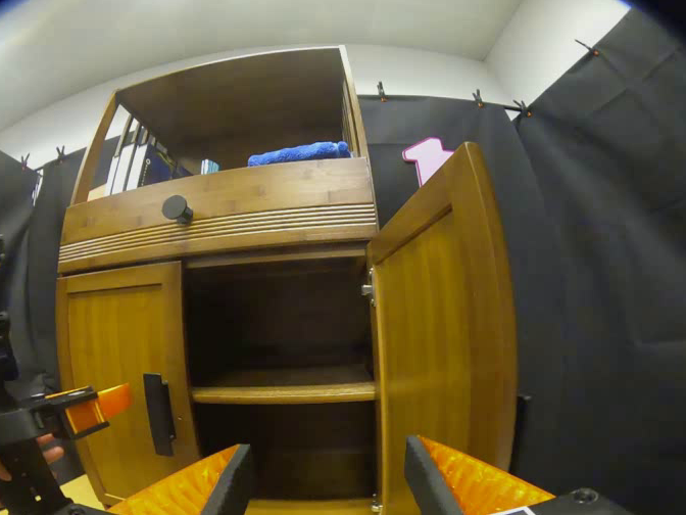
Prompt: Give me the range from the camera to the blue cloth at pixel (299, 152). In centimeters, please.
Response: 53.4 centimeters

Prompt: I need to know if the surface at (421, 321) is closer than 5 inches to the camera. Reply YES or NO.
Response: NO

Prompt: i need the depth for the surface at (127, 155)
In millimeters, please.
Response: 606 millimeters

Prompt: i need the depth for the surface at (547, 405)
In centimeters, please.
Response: 75.4 centimeters

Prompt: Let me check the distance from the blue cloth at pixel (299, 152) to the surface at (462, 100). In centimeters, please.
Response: 97.2 centimeters

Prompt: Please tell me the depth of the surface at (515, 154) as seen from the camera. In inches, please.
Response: 40.1 inches

